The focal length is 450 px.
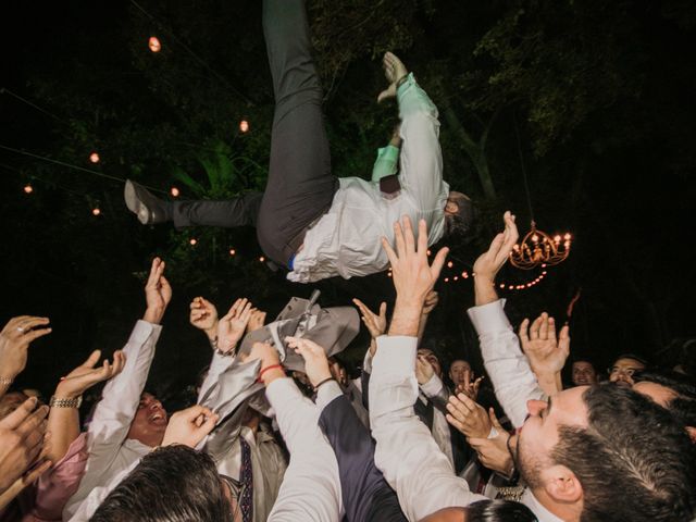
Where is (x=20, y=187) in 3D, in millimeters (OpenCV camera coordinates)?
(-6191, -1386, 8539)

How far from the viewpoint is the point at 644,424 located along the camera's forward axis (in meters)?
1.57

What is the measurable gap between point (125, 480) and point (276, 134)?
1.61 m

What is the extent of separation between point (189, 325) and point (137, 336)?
9532mm

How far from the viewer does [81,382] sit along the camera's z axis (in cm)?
216

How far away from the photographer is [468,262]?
30.4ft

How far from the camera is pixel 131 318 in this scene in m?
10.7

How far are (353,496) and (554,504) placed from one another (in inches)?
27.9

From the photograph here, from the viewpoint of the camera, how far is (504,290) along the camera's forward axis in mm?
9789

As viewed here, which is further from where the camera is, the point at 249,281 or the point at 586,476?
the point at 249,281

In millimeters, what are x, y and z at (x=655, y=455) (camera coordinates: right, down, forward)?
(1030, 651, 1517)

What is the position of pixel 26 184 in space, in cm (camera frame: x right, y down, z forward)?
(-593, -141, 834)

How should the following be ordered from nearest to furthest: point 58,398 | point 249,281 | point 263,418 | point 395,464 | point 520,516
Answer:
1. point 520,516
2. point 395,464
3. point 58,398
4. point 263,418
5. point 249,281

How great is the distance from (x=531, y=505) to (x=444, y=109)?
24.8 feet

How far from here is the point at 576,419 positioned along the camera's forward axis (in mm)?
1638

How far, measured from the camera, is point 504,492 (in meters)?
2.10

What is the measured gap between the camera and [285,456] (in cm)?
286

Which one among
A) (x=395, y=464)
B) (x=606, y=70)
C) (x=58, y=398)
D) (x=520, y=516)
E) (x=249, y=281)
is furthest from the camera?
(x=249, y=281)

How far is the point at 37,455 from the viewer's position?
1.54 metres

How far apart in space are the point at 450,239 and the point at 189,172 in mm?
7718

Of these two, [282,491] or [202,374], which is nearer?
[282,491]

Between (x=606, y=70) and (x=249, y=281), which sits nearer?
(x=606, y=70)

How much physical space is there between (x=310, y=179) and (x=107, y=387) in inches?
62.3
